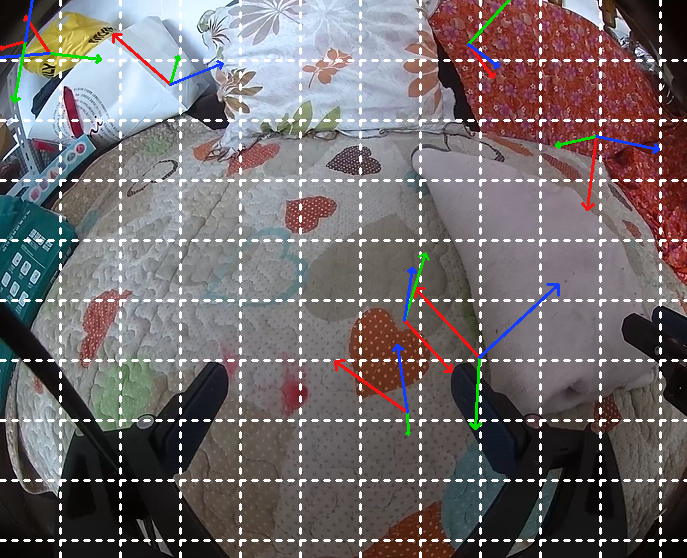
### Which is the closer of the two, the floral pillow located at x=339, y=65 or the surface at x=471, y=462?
The surface at x=471, y=462.

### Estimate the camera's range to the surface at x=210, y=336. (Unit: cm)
About 17.5cm.

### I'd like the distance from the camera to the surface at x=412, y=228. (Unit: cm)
About 23.7cm.

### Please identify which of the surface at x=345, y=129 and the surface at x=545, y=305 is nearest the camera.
The surface at x=545, y=305.

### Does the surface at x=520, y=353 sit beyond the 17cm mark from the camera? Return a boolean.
False

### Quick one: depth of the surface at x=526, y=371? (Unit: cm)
About 9.5cm.

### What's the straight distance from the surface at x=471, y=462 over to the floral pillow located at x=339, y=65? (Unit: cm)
About 49.0cm.

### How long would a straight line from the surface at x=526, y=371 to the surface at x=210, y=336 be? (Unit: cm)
About 19.8cm.

